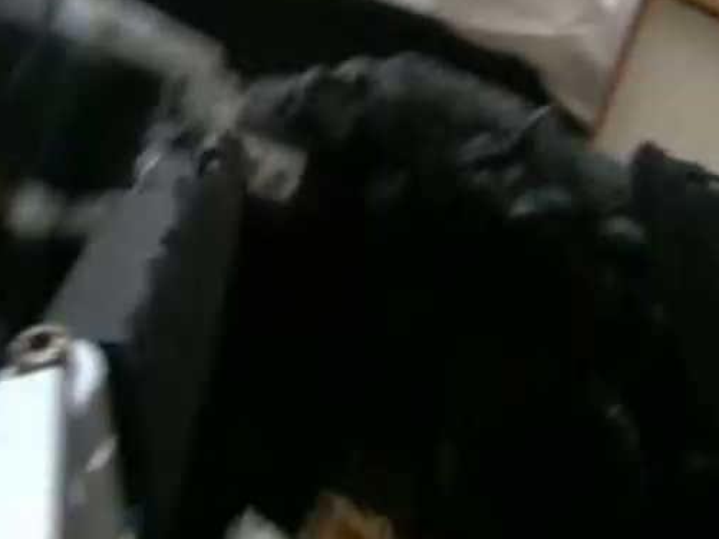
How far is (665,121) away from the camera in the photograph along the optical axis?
618 millimetres

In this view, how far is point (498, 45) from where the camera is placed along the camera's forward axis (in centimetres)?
66.4

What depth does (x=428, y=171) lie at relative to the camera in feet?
0.77

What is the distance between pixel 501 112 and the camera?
0.24 m

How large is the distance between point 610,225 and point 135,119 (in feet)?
0.51

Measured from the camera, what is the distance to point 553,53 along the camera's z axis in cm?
66.7

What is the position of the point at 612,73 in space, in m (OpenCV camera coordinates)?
(0.254, -0.148, 0.682)

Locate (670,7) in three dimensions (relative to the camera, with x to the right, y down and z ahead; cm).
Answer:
(28.9, -18.2, 62.1)

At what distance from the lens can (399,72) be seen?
0.23 m

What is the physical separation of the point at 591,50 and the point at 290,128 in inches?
20.59

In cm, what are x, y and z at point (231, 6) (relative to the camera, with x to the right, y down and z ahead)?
(-11.5, -17.9, 62.4)

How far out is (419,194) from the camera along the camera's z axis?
0.777ft

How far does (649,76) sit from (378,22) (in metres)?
0.26

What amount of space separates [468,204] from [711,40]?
17.89 inches

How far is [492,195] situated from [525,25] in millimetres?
442

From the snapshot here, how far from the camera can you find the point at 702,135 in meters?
0.58

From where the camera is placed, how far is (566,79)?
2.327ft
